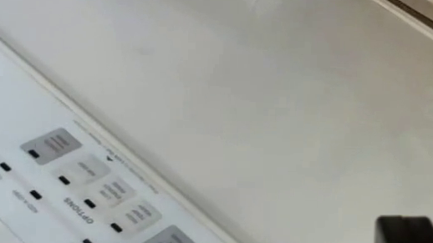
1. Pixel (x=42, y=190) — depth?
29.2 centimetres.
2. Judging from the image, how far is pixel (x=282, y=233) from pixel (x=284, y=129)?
10.5 centimetres.
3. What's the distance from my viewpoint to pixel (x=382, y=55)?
58.7 centimetres.
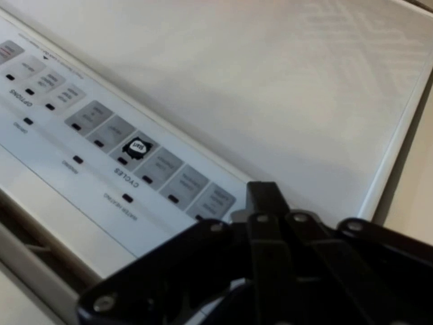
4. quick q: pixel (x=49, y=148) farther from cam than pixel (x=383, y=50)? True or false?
False.
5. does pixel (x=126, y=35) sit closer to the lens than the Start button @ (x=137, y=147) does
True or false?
False.
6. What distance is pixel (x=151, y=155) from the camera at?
18.7 centimetres.
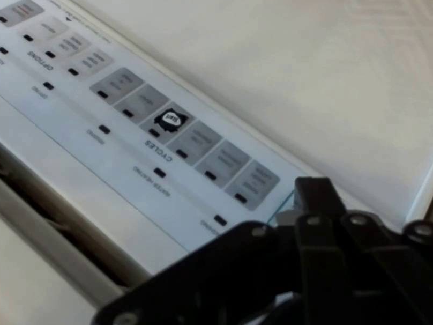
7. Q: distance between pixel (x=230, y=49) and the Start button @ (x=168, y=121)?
8.9 centimetres.
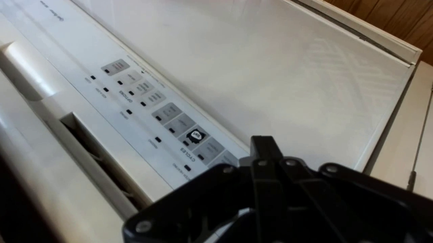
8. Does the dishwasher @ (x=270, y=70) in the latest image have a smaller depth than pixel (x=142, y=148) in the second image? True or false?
False.
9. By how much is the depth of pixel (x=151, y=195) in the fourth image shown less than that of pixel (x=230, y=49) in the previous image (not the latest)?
8.2 centimetres.
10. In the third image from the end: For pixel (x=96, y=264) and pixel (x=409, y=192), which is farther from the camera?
Pixel (x=409, y=192).
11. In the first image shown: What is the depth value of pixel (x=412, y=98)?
52.6 centimetres.
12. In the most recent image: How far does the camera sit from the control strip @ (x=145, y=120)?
22.2 centimetres.
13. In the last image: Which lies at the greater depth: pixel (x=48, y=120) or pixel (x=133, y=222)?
Pixel (x=48, y=120).
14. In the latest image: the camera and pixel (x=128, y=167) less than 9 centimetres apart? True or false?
False.
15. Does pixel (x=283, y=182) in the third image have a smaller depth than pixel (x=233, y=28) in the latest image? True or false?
True.
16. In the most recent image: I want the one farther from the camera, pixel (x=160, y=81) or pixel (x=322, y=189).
Pixel (x=160, y=81).
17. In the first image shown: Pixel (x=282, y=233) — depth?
31.7 centimetres.
